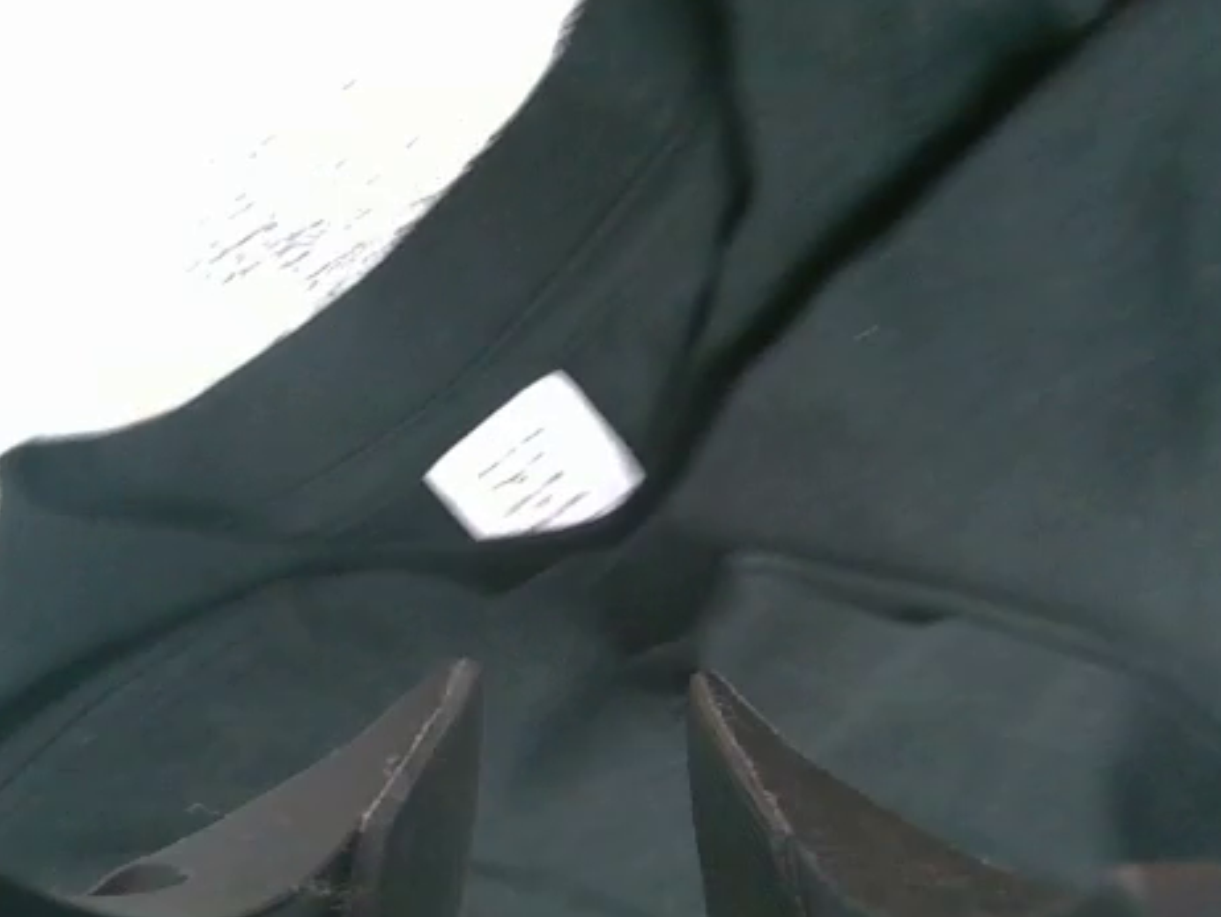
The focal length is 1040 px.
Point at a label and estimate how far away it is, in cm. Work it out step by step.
Pixel: (543, 466)
Edges: (467, 531), (603, 421)
Size in the image = √((603 − 467)² + (531 − 421)²) = 175 px
True size ≈ 3.2 cm
Distance = focal length × true size ÷ size in the image = 1040 × 3.2 ÷ 175 = 19.0 cm
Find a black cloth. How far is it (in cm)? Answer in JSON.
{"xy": [989, 268], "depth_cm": 18.4}
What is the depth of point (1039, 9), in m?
0.169
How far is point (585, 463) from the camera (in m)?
0.191
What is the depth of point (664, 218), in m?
0.176
